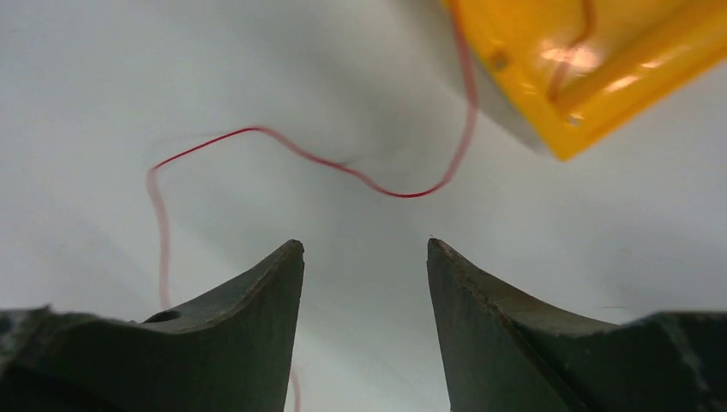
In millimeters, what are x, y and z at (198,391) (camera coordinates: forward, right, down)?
(61, -28, 31)

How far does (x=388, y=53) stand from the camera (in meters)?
0.22

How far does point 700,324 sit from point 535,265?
0.680 feet

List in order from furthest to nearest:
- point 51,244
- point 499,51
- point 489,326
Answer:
1. point 51,244
2. point 499,51
3. point 489,326

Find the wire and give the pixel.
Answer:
[283, 142]

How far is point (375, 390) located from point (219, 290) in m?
0.24

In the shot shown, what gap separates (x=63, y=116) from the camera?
32.7cm

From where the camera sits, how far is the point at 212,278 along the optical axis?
1.051 ft

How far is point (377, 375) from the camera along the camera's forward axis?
29.0 centimetres

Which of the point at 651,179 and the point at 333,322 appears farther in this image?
the point at 333,322

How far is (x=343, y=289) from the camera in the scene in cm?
27.8

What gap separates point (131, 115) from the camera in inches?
11.82

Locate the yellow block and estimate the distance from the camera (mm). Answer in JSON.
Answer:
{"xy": [583, 60], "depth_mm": 188}

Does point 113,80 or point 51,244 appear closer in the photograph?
point 113,80

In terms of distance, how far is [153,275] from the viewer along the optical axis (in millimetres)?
345

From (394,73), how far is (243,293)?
0.569 feet

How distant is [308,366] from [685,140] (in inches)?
11.74

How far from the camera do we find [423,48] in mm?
213

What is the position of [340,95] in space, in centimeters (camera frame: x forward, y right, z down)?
(23.8, -1.7, -7.2)
